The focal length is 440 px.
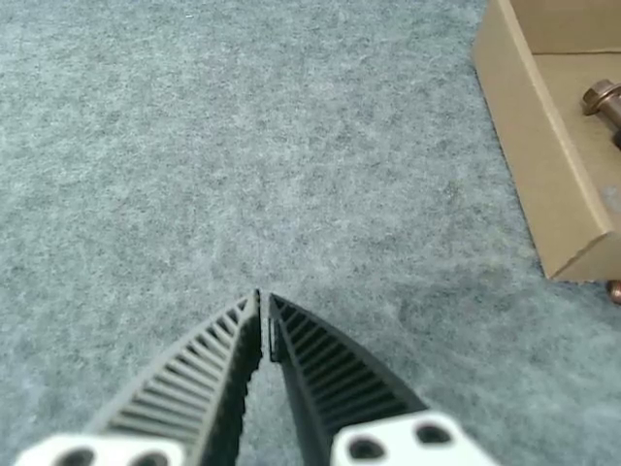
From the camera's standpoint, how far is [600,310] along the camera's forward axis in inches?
7.32

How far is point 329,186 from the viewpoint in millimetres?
219

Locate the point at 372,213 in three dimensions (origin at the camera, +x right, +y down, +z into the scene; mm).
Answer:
(31, -12, 211)

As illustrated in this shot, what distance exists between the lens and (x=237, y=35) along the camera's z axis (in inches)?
10.89

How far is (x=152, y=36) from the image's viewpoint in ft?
0.916

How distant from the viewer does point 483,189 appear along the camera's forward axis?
0.707ft

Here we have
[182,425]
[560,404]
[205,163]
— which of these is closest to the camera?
[182,425]

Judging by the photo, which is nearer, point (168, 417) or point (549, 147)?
point (168, 417)

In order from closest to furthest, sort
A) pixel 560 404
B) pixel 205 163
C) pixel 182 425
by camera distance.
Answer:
pixel 182 425
pixel 560 404
pixel 205 163

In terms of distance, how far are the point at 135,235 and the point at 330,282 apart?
0.098 m

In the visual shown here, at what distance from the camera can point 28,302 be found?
200mm

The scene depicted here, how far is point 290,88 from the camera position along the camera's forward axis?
0.253 m

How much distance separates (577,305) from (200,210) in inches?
6.98

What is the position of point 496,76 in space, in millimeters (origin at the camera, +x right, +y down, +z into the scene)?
(97, -83, 227)

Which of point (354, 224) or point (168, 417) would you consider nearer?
point (168, 417)

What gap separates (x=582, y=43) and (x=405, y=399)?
270 millimetres

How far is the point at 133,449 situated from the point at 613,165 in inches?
9.89

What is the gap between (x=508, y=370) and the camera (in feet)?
0.574

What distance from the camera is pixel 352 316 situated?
0.621 ft

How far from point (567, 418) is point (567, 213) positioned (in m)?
0.078

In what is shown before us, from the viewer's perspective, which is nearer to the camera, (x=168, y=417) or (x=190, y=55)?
(x=168, y=417)

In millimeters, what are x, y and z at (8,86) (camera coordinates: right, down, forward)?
(-184, -92, 267)

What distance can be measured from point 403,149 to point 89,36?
216 millimetres
